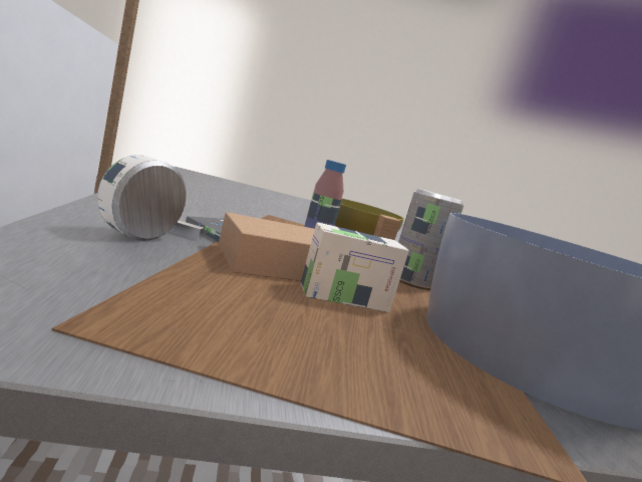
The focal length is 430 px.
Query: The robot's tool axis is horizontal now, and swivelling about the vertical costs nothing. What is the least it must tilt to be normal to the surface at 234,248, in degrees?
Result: 1°
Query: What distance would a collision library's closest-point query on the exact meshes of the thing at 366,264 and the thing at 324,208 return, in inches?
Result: 7 inches
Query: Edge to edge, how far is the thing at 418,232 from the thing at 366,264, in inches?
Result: 4 inches
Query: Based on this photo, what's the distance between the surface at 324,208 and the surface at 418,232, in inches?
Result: 6 inches
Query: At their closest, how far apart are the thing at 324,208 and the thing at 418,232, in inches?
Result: 4 inches
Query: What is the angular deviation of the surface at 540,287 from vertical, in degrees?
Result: 3°
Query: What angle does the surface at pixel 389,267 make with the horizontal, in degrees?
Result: 90°
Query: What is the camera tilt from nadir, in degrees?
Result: 79°
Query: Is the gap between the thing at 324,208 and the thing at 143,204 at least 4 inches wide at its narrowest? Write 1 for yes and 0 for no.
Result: 1
